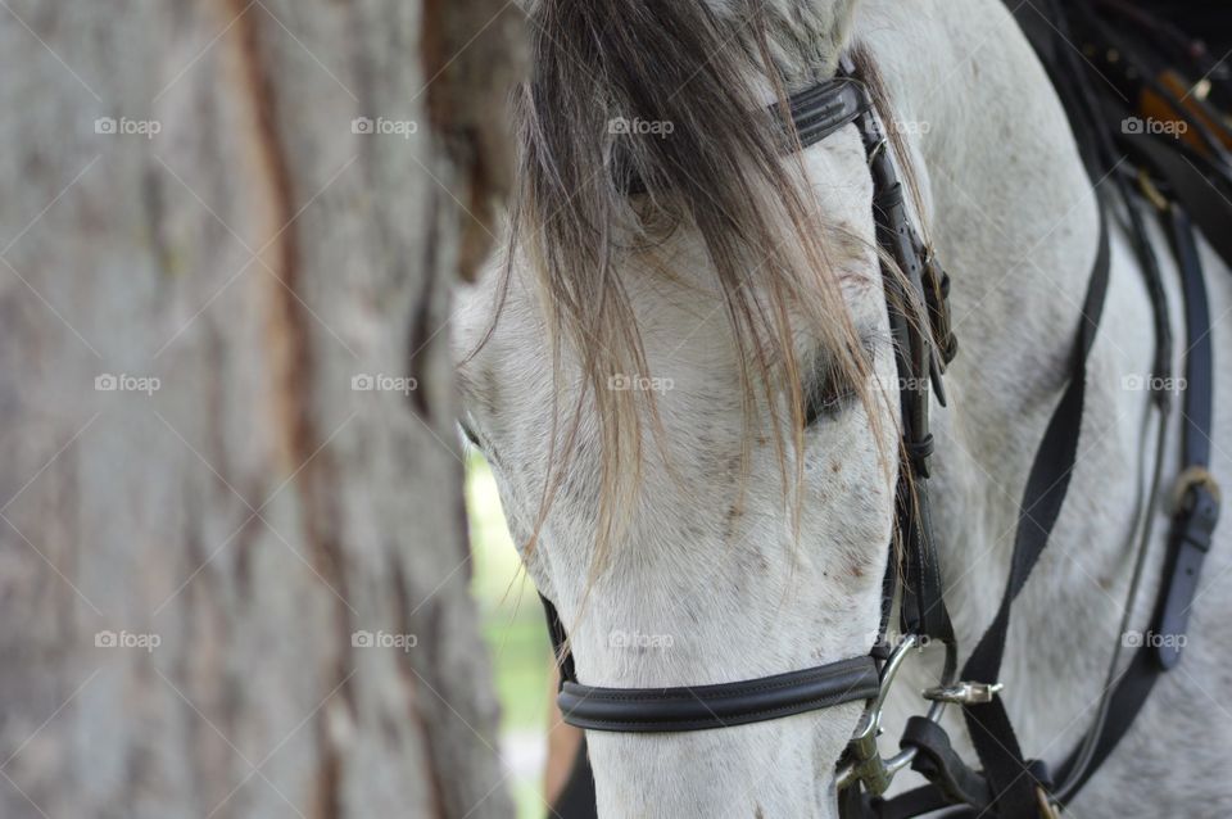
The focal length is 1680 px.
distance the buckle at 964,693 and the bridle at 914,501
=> About 12.6 cm
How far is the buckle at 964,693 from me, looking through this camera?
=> About 91.9 cm
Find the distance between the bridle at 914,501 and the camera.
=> About 86.7 cm
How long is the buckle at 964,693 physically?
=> About 4.5 cm
